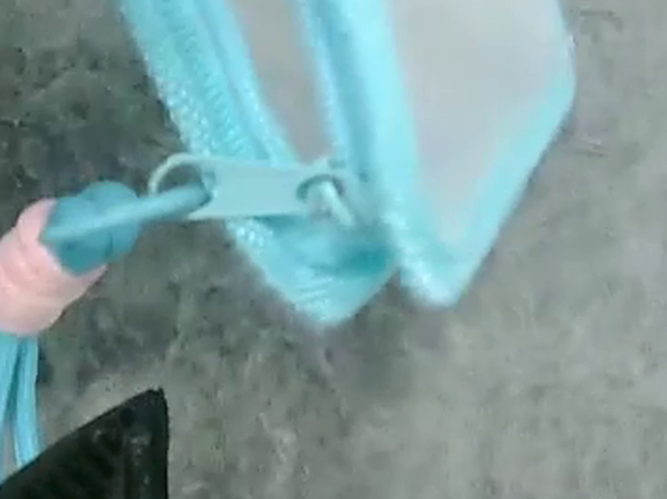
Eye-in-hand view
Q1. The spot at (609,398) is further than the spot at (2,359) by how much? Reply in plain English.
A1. That's about 12.2 centimetres.

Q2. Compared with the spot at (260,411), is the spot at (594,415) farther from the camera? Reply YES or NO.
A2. YES

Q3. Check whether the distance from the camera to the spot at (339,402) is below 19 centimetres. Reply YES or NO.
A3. NO

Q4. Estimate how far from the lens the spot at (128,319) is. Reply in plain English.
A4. Roughly 20.9 centimetres from the viewpoint.

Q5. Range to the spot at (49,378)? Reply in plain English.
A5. About 19.6 centimetres.

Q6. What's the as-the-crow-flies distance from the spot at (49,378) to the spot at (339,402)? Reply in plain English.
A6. Somewhere around 8.1 centimetres.

